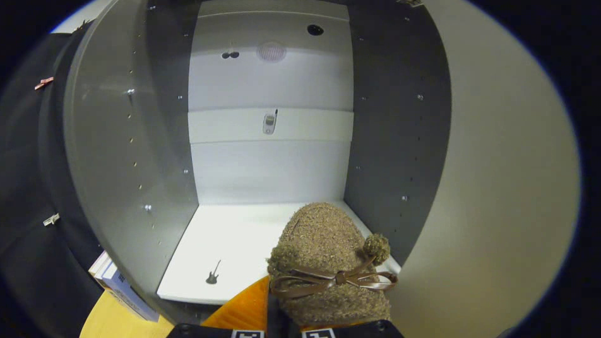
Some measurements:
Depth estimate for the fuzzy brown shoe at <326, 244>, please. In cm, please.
~13.7 centimetres
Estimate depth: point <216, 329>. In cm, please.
~5.4 centimetres
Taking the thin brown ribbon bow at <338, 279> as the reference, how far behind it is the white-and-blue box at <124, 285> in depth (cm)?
~14.6 centimetres
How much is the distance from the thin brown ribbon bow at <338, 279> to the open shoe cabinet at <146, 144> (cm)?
~27.1 centimetres
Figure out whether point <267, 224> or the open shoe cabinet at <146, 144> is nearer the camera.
the open shoe cabinet at <146, 144>
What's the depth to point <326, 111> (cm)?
~41.8 centimetres
